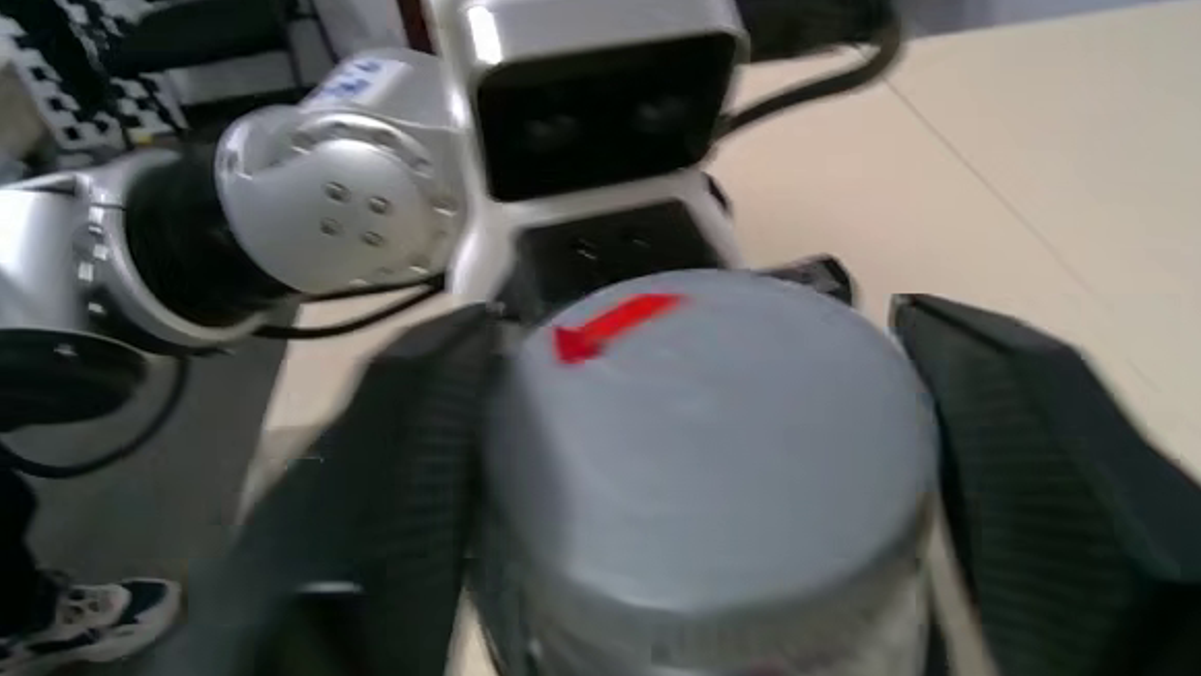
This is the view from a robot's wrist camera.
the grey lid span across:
4 centimetres
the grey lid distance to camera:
7 centimetres
